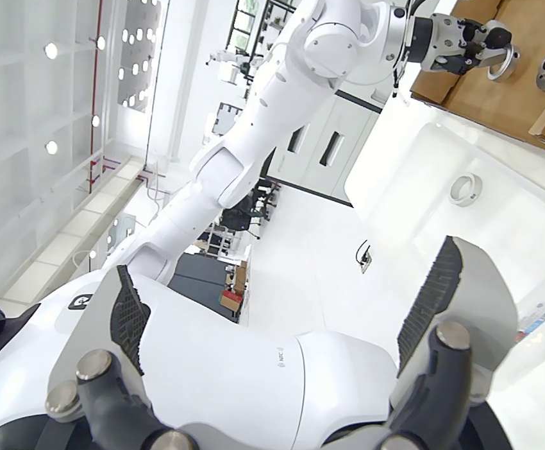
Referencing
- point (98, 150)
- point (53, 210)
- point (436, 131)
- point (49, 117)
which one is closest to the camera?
point (436, 131)

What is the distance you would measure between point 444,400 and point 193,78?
24.265ft

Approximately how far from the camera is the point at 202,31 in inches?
245.44

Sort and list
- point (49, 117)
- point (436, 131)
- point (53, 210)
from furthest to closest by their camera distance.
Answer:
point (53, 210) → point (49, 117) → point (436, 131)

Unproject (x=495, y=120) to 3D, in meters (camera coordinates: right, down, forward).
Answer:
(0.324, -0.155, 0.434)

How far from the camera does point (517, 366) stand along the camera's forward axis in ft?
0.982

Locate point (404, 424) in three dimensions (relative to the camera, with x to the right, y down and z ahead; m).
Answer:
(0.027, 0.041, 0.058)

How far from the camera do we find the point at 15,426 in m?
0.326

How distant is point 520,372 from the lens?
29.4cm

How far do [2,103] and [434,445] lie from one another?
21.084 feet

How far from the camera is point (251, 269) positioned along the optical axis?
17.812ft

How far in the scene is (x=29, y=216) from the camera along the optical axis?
5.634m

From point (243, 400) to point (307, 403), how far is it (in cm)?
9.5

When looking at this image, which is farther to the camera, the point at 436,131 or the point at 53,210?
the point at 53,210

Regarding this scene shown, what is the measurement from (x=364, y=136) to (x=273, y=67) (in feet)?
2.460

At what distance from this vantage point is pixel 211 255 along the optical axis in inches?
233.10

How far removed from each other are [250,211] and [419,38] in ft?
12.267

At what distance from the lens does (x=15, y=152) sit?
5.032 meters

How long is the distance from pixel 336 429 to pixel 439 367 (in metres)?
0.436

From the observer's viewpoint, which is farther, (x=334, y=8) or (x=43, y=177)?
(x=43, y=177)

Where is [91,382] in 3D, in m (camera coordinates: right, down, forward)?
(-0.042, 0.036, 0.070)

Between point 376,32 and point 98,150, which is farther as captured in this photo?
point 98,150

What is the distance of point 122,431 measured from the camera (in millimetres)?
61
